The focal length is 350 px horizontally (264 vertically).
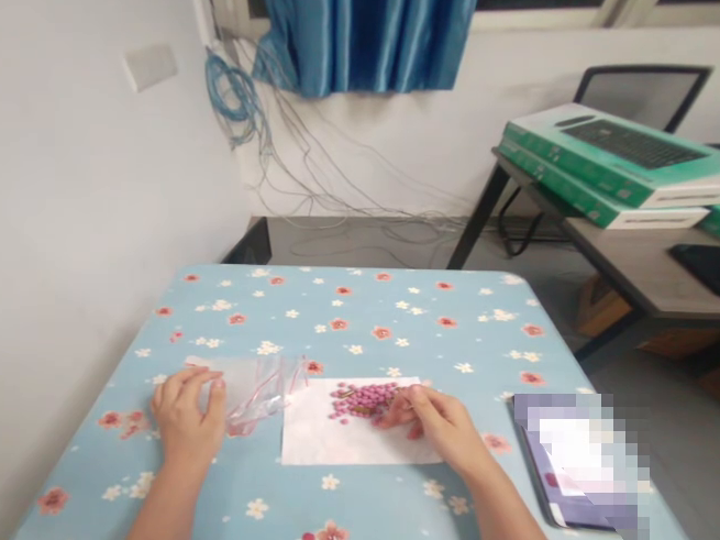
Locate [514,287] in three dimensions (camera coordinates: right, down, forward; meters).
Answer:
(0.244, 0.044, 0.620)

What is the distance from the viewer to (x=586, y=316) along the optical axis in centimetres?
144.9

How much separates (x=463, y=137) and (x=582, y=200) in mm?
1397

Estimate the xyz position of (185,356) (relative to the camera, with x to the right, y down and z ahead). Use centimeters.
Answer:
(-23.9, 15.4, 43.2)

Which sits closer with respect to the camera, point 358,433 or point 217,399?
point 217,399

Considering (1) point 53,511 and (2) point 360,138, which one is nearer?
(1) point 53,511

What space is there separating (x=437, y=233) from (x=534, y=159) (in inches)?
46.37

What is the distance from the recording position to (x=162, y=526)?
226mm

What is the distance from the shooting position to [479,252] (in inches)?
82.22

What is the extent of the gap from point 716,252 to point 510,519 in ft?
2.024

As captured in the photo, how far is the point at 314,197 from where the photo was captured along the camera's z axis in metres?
2.113

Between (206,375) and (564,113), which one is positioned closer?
(206,375)

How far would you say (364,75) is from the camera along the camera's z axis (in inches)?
64.14

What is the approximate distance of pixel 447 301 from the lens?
1.889 ft

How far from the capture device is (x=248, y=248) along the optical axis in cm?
130.8

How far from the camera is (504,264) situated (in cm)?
190.0

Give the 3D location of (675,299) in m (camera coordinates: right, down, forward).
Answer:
(0.397, 0.057, 0.519)

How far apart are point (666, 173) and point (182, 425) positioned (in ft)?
2.806

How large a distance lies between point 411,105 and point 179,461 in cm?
197.1

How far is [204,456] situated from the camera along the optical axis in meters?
0.279

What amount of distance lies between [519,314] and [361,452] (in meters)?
0.358

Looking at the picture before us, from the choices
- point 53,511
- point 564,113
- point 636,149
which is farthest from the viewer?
point 564,113

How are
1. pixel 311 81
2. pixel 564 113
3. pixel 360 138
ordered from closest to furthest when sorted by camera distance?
pixel 564 113 < pixel 311 81 < pixel 360 138
